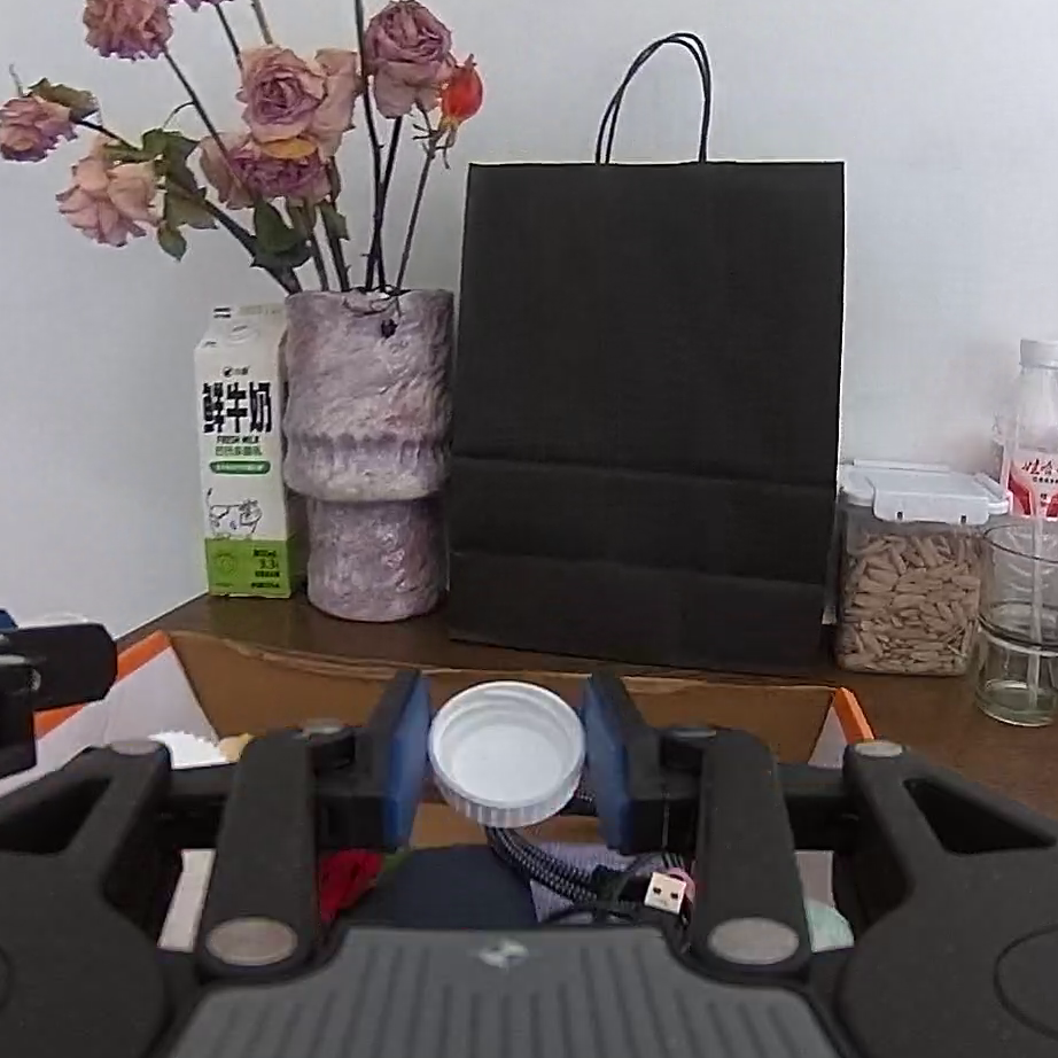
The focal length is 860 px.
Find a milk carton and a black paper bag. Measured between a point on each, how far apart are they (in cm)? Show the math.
Milk carton: at (253, 518), depth ≈ 65.9 cm
Black paper bag: at (648, 357), depth ≈ 53.1 cm
Difference across the image ≈ 31.0 cm
Depth difference = 65.9 - 53.1 = 12.8 cm
Total distance = √(difference across the image² + depth difference²) = √(31.0² + 12.8²) = 33.5 cm
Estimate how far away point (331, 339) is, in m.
0.575
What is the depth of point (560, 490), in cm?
56.0
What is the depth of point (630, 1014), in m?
0.049
